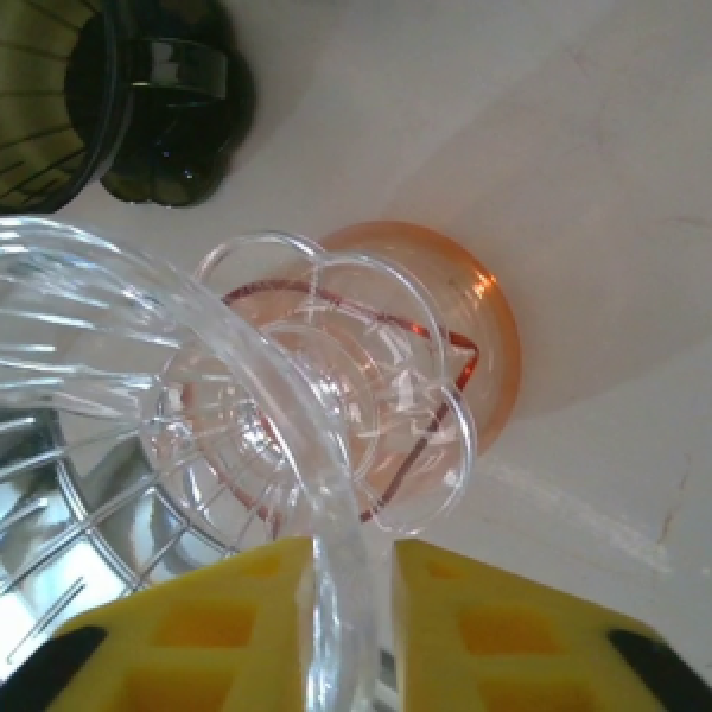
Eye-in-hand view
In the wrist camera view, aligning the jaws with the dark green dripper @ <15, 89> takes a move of 14 cm left and 6 cm up.
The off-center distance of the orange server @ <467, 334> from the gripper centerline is 4 cm right.
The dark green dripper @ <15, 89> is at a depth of 23 cm.
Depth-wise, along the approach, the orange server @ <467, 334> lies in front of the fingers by 14 cm.
